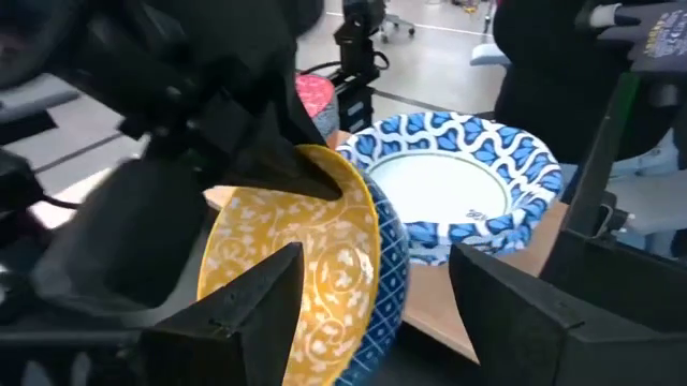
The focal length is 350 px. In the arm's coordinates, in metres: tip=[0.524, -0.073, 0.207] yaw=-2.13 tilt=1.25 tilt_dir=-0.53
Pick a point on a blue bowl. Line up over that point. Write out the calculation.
Blue bowl: at (388, 314)
Going straight down, the gripper lands at: (384, 320)
Error right in the image ≈ 0.002 m
Error up in the image ≈ 0.005 m
Image right, in the arm's axes = (cos(yaw), sin(yaw)) = (cos(-2.13), sin(-2.13)) = (-0.531, -0.848)
Image up, in the arm's axes = (-sin(yaw), cos(yaw)) = (0.848, -0.531)
Move = error right * image right + error up * image up = 0.002 * (-0.531, -0.848) + 0.005 * (0.848, -0.531) = (0.003, -0.004) m
Target = tip + move = (0.524, -0.073) + (0.003, -0.004) = (0.527, -0.077) m
Distance to move = sqrt(0.003^2 + (-0.004)^2) = 0.005 m
Lined up before moving (within 0.02 m)? 0.005 < 0.02, so yes
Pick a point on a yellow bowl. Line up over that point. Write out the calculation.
Yellow bowl: at (268, 219)
Going straight down, the gripper lands at: (384, 320)
Error right in the image ≈ -0.061 m
Error up in the image ≈ 0.079 m
Image right, in the arm's axes = (cos(yaw), sin(yaw)) = (cos(-2.13), sin(-2.13)) = (-0.531, -0.848)
Image up, in the arm's axes = (-sin(yaw), cos(yaw)) = (0.848, -0.531)
Move = error right * image right + error up * image up = -0.061 * (-0.531, -0.848) + 0.079 * (0.848, -0.531) = (0.099, 0.010) m
Target = tip + move = (0.524, -0.073) + (0.099, 0.010) = (0.623, -0.063) m
Distance to move = sqrt(0.099^2 + 0.010^2) = 0.100 m
Lined up before moving (within 0.02 m)? 0.100 >= 0.02, so no
